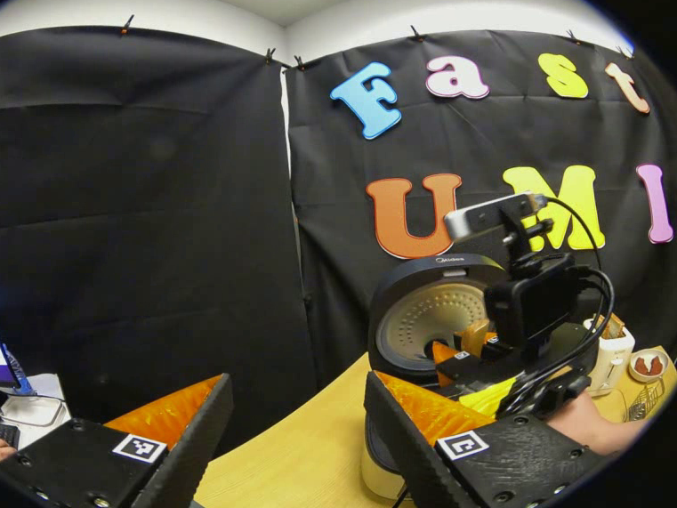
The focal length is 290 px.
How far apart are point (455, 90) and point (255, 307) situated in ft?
3.730

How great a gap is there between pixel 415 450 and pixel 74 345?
0.824 meters

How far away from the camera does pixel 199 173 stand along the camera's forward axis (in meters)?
0.773

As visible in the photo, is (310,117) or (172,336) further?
(310,117)

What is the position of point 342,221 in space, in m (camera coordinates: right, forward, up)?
(0.018, 1.032, 0.132)

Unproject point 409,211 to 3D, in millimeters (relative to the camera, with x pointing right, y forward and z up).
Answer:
(244, 938, 163)

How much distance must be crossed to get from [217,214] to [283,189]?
30.2cm

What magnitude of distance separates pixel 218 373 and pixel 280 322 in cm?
31.5

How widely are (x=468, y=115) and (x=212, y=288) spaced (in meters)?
1.073

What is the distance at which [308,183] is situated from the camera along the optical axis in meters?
1.068

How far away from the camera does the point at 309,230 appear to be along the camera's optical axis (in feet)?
3.518

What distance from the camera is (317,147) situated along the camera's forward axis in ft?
3.438

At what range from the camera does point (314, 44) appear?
1193mm

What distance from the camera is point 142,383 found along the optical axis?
0.598 meters

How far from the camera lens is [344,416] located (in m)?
0.514

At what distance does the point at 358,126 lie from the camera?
3.229 ft

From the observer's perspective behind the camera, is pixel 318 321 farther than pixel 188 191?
Yes

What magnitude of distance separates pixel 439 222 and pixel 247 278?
0.667m

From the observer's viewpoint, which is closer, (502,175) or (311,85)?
(502,175)

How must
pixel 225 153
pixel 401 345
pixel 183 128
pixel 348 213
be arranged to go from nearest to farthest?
pixel 401 345
pixel 183 128
pixel 225 153
pixel 348 213

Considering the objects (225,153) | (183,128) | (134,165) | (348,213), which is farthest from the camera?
(348,213)

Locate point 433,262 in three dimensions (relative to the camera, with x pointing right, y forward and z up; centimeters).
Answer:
(12.0, 34.2, -1.3)

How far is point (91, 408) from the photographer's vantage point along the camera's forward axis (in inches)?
17.69
